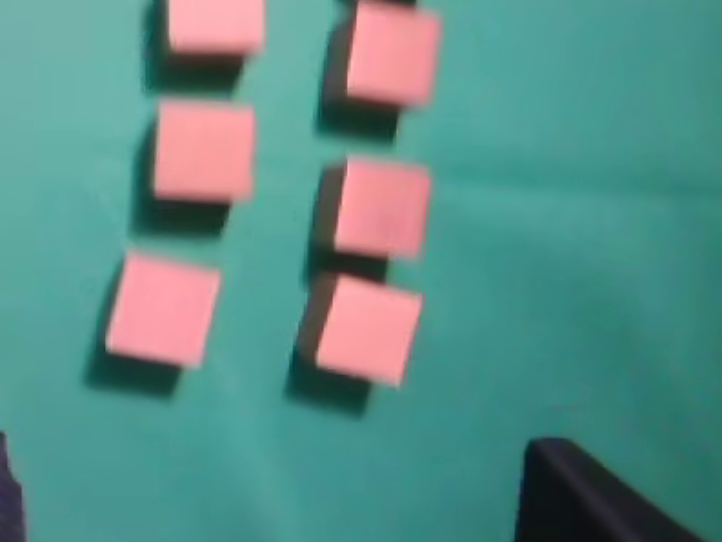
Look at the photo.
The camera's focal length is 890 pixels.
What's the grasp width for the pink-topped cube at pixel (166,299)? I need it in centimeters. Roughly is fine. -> 3
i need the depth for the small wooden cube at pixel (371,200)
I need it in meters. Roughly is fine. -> 0.29
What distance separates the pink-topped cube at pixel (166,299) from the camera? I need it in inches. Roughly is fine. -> 11
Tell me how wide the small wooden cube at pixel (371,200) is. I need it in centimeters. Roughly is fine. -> 4
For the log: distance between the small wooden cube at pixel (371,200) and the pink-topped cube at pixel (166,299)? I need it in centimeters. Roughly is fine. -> 7
